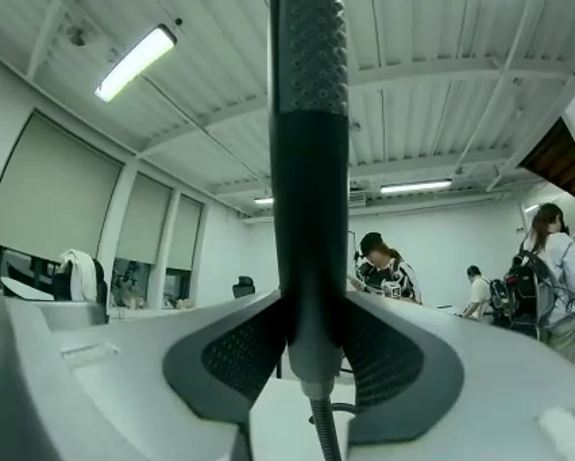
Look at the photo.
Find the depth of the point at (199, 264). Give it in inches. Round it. I'd estimate 158 inches.
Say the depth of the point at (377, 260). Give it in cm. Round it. About 147 centimeters.
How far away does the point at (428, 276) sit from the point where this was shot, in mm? I'd say 3426 millimeters.
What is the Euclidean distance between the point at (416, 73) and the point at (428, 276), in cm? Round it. I'd say 362 centimeters.
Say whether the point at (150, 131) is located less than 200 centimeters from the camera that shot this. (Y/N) N
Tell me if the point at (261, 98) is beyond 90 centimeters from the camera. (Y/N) Y
